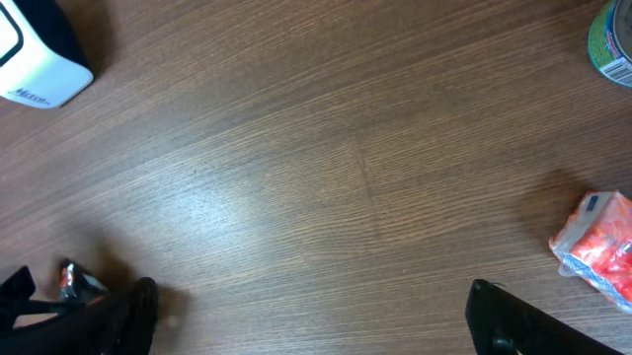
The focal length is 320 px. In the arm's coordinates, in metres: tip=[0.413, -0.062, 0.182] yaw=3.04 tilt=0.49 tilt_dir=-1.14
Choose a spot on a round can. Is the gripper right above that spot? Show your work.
Round can: at (610, 29)
Spot straight below the gripper: (371, 214)
Gap right in the picture ≈ 0.156 m
Gap up in the picture ≈ 0.130 m
Picture right, in the arm's axes = (cos(yaw), sin(yaw)) = (cos(3.04), sin(3.04)) = (-0.995, 0.101)
Picture up, in the arm's axes = (-sin(yaw), cos(yaw)) = (-0.101, -0.995)
Move = gap right * picture right + gap up * picture up = 0.156 * (-0.995, 0.101) + 0.130 * (-0.101, -0.995) = (-0.168, -0.114) m
Target = tip + move = (0.413, -0.062) + (-0.168, -0.114) = (0.245, -0.176) m
Length of the move = sqrt((-0.168)^2 + (-0.114)^2) = 0.203 m
Lined up (within 0.02 m)? 0.203 >= 0.02, so no
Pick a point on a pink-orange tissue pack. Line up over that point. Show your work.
Pink-orange tissue pack: at (591, 246)
Spot straight below the gripper: (371, 214)
Gap right in the picture ≈ 0.143 m
Gap up in the picture ≈ -0.011 m
Picture right, in the arm's axes = (cos(yaw), sin(yaw)) = (cos(3.04), sin(3.04)) = (-0.995, 0.101)
Picture up, in the arm's axes = (-sin(yaw), cos(yaw)) = (-0.101, -0.995)
Move = gap right * picture right + gap up * picture up = 0.143 * (-0.995, 0.101) + (-0.011) * (-0.101, -0.995) = (-0.141, 0.025) m
Target = tip + move = (0.413, -0.062) + (-0.141, 0.025) = (0.272, -0.037) m
Length of the move = sqrt((-0.141)^2 + 0.025^2) = 0.143 m
Already lined up (within 0.02 m)? 0.143 >= 0.02, so no
